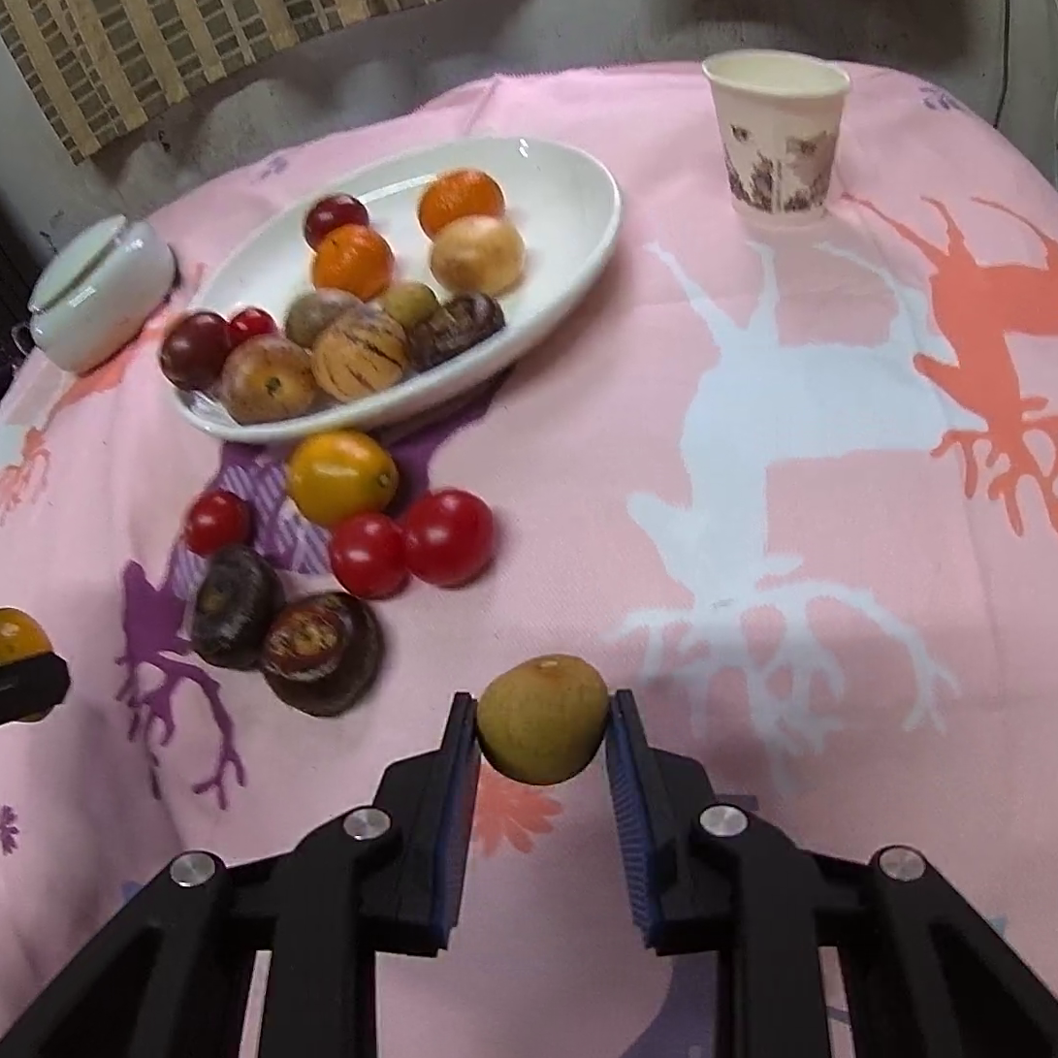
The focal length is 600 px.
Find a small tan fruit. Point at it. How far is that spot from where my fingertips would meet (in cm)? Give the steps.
Where the fingertips would meet: pixel (553, 724), depth ~ 12.9 cm
Small tan fruit: pixel (543, 720), depth ~ 11.1 cm
Forward = object depth - fingertip depth = 11.1 - 12.9 = -1.8 cm
Right of the fingertips ~ -0.2 cm
Down from the fingertips ~ -0.6 cm
Straight-line distance = sqrt(forward**2 + right**2 + down**2) = sqrt((-1.8)**2 + (-0.2)**2 + (-0.6)**2) = 1.9 cm
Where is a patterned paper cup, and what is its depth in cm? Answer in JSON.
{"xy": [779, 145], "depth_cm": 21.2}
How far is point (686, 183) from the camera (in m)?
0.286
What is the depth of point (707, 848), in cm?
7.4
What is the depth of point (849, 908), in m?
0.064
